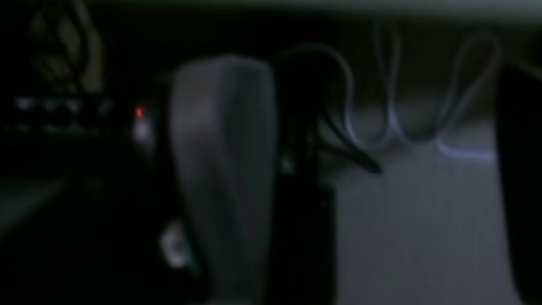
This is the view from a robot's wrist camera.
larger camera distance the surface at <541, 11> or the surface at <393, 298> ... The surface at <393, 298>
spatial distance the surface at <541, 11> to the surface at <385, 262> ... 82.6 cm
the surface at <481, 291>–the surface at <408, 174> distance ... 22.6 cm
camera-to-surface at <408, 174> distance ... 87.9 cm
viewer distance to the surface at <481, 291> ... 87.9 cm
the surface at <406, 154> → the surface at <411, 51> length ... 15.9 cm
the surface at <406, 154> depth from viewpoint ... 87.4 cm
